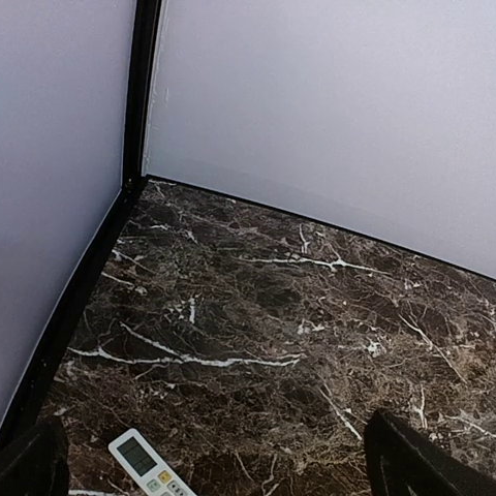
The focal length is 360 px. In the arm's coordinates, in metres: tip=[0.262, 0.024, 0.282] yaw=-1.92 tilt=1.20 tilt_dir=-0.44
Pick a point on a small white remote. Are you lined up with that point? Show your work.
Small white remote: at (157, 479)
Spot straight below the gripper: below the image
Gap right in the image ≈ -0.001 m
Gap up in the image ≈ 0.017 m
Image right, in the arm's axes = (cos(yaw), sin(yaw)) = (cos(-1.92), sin(-1.92)) = (-0.342, -0.940)
Image up, in the arm's axes = (-sin(yaw), cos(yaw)) = (0.940, -0.342)
Move = gap right × image right + gap up × image up = -0.001 × (-0.342, -0.940) + 0.017 × (0.940, -0.342) = (0.016, -0.005) m
Target = tip + move = (0.262, 0.024) + (0.016, -0.005) = (0.278, 0.019) m
Distance to move = √(0.016² + (-0.005)²) = 0.017 m
Lined up (within 0.02 m)? 0.017 < 0.02, so yes
